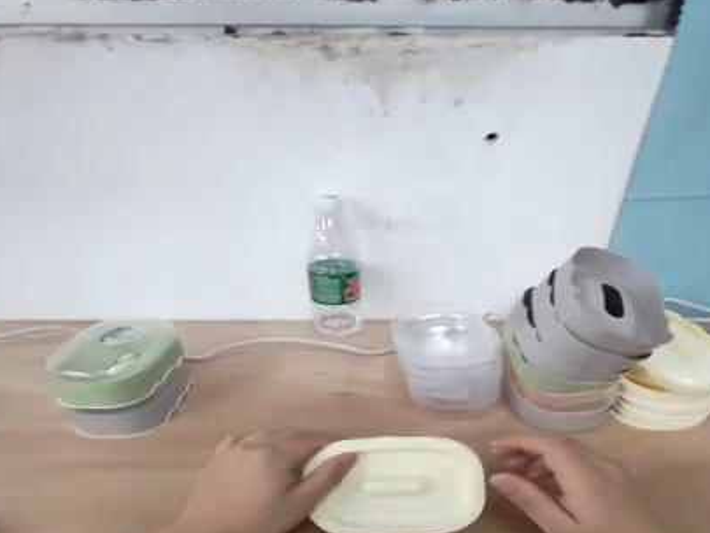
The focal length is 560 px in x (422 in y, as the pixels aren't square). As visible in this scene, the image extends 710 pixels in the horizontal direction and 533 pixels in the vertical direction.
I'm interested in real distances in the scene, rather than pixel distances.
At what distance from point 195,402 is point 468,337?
11.75 inches

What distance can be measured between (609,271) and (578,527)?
11.08 inches

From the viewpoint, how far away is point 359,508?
0.369 meters

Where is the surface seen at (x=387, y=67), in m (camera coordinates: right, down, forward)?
(0.034, -0.249, 0.603)

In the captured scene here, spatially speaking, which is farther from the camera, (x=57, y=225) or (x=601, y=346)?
(x=57, y=225)

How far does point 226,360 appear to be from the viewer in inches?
25.53

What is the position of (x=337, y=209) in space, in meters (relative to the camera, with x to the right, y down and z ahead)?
(-0.017, -0.077, 0.643)

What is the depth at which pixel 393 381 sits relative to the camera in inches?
23.57

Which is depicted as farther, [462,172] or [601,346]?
[462,172]

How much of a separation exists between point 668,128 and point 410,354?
0.417 meters

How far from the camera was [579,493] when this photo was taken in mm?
313

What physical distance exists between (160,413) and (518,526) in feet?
1.178

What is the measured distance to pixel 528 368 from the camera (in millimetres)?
463

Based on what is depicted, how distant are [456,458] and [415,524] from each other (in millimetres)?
69

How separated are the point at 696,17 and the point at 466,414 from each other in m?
0.536

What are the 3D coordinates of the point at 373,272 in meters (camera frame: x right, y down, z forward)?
(0.025, 0.016, 0.710)

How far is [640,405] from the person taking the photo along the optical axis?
18.90 inches

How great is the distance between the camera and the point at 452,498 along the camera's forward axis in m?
0.370

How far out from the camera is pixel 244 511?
34.1 cm

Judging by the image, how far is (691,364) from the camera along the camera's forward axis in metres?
0.478
